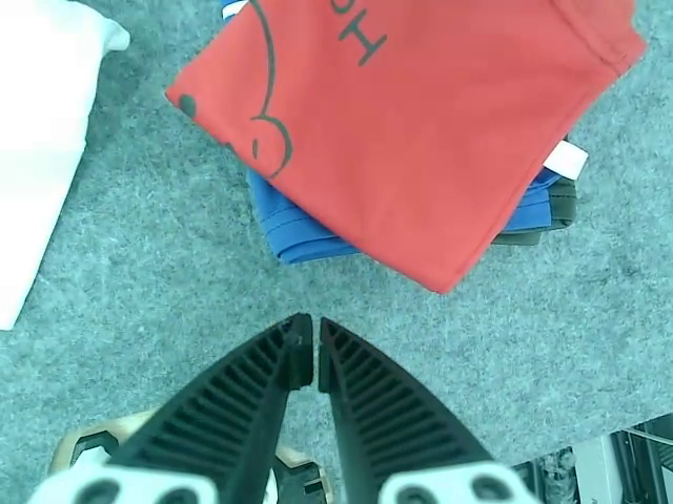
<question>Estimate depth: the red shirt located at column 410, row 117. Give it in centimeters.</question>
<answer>Roughly 20.5 cm from the viewpoint.</answer>
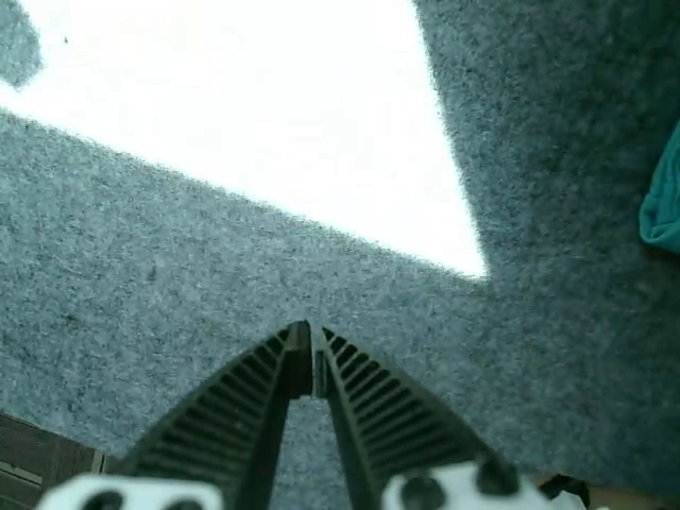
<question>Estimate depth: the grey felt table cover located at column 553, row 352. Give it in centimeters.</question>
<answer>Roughly 23.6 cm from the viewpoint.</answer>
